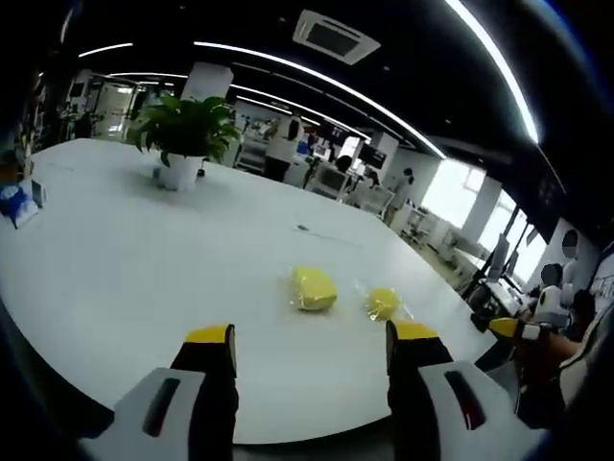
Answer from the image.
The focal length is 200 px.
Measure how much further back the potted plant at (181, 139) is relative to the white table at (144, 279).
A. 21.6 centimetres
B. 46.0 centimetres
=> A
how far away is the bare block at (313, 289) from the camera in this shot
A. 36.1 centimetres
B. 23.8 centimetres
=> A
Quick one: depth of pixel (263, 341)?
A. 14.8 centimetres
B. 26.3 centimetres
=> B
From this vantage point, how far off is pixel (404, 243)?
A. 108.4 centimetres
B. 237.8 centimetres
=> A
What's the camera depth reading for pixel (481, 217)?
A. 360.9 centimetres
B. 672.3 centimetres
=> A
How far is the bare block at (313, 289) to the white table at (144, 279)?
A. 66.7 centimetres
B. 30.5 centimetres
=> B
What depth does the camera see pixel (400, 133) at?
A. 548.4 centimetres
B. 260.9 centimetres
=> A
